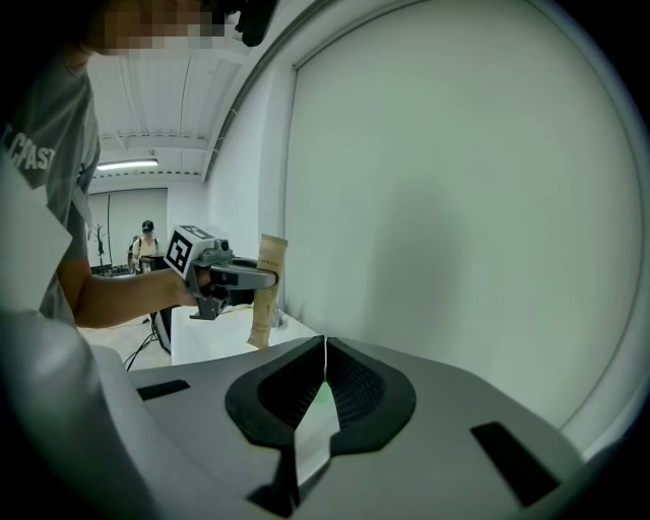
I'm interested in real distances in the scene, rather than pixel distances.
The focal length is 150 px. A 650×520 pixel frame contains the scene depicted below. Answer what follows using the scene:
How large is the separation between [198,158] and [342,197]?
137.59 inches

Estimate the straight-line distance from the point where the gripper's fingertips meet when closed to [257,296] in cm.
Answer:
18.2

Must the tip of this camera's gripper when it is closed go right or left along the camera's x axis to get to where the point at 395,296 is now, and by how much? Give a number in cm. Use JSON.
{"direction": "right", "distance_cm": 24.1}

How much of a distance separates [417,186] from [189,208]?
4371mm

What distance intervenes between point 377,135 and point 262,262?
1.884 feet

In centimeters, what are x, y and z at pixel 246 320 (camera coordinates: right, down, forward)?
(-41.5, 31.9, 71.1)

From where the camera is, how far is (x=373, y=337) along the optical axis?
56.0 cm

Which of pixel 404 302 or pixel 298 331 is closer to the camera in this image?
pixel 404 302

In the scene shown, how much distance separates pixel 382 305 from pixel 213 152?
320.8 cm

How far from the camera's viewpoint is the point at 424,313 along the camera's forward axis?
42.4cm

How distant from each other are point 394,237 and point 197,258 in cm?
50.8

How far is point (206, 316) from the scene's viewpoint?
22.2 centimetres

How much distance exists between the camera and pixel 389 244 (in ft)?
1.592

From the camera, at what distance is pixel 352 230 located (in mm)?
574

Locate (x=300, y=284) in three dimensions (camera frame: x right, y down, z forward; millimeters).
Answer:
(-146, 144, 835)

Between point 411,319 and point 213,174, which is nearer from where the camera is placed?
point 411,319

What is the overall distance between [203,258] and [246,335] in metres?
0.609

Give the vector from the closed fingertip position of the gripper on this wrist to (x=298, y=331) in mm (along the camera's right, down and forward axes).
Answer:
(-114, 258, 507)

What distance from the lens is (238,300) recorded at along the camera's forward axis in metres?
0.259

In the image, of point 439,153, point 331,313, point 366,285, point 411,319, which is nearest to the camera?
point 439,153

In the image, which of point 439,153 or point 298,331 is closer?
point 439,153

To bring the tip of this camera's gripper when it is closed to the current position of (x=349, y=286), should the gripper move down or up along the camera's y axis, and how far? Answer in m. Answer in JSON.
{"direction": "down", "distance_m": 0.061}

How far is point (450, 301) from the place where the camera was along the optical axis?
36.7 centimetres

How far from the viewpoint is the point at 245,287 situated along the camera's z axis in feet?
0.722

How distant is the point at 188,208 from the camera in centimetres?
280.2

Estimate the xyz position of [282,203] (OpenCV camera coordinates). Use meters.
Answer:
(-0.256, -0.325, 0.854)

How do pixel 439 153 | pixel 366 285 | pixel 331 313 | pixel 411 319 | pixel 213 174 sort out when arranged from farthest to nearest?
pixel 213 174
pixel 331 313
pixel 366 285
pixel 411 319
pixel 439 153
